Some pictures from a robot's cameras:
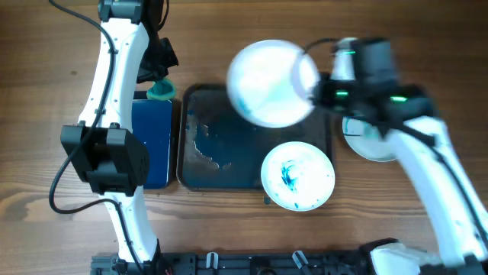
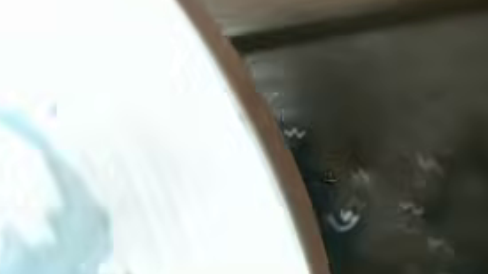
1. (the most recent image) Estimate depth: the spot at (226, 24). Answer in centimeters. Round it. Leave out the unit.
39
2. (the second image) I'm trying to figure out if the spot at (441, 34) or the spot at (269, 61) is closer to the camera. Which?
spot at (441, 34)
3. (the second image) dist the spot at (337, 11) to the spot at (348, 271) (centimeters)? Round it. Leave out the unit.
15
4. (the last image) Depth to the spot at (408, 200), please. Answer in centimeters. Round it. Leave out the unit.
30
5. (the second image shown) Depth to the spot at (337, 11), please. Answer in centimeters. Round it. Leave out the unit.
34
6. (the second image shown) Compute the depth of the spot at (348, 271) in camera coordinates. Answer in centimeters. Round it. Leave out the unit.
32
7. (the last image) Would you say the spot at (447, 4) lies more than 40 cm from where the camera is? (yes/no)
no
